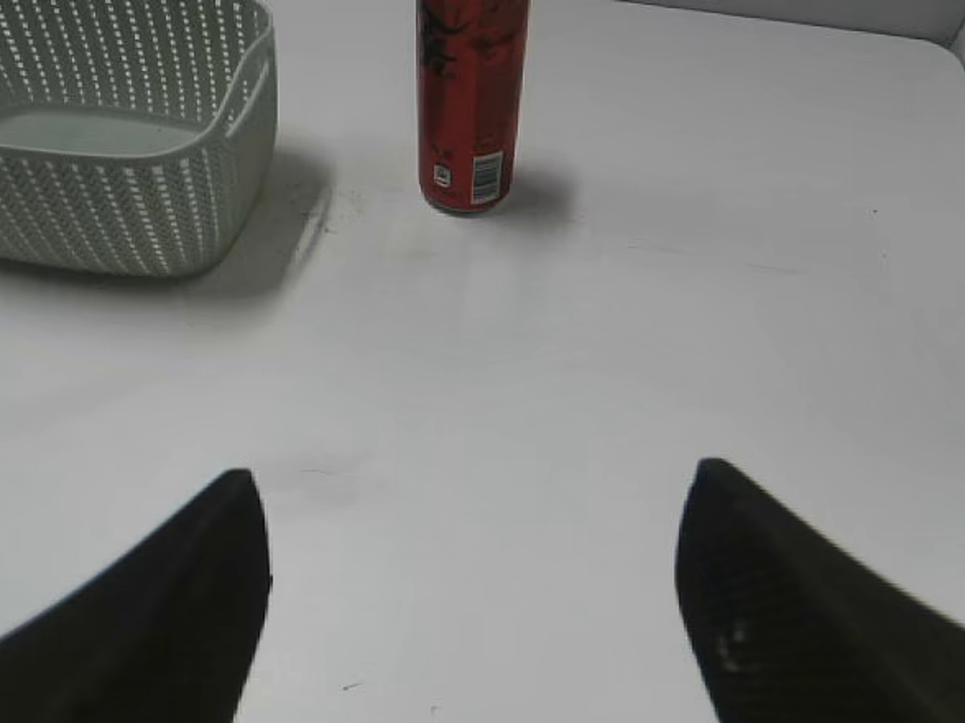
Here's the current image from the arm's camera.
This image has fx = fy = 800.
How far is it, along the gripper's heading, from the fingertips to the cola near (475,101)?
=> 12.7 inches
